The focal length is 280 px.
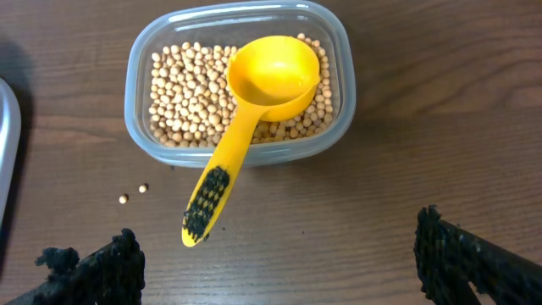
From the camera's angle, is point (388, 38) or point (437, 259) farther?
point (388, 38)

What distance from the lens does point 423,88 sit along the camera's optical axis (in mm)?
254

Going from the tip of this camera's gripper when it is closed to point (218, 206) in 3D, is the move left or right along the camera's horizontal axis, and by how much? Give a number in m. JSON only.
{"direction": "left", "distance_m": 0.029}

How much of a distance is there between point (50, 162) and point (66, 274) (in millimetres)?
253

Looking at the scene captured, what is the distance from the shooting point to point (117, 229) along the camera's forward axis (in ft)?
0.80

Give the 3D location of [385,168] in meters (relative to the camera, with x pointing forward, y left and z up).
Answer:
(0.239, -0.103, -0.015)

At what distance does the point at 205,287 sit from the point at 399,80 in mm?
254

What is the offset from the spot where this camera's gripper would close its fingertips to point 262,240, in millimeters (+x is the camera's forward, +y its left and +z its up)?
(138, 4, -41)

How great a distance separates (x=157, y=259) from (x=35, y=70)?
243mm

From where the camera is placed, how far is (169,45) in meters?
0.21

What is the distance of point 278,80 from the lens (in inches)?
8.45

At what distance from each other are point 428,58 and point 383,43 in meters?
0.04

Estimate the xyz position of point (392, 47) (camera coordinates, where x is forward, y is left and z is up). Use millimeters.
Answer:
(266, -121, 102)

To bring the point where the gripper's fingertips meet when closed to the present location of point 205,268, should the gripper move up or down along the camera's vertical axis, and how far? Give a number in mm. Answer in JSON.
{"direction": "down", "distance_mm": 64}

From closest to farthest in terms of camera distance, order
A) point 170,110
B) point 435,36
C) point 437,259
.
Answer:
point 437,259, point 170,110, point 435,36

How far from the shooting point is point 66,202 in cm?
25.4

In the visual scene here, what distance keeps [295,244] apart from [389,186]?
0.09 meters

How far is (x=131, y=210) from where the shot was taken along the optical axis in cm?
24.7

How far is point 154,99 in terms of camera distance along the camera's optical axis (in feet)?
0.68

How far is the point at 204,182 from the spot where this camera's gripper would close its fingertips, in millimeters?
82

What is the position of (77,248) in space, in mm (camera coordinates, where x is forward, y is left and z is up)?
(243, 170, -87)

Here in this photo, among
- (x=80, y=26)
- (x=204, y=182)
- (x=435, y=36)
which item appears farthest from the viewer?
(x=80, y=26)

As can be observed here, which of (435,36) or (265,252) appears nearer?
(265,252)

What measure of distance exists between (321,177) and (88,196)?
0.21m

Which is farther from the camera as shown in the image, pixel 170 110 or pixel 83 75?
pixel 83 75

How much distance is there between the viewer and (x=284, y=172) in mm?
245

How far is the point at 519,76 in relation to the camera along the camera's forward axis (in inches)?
9.86
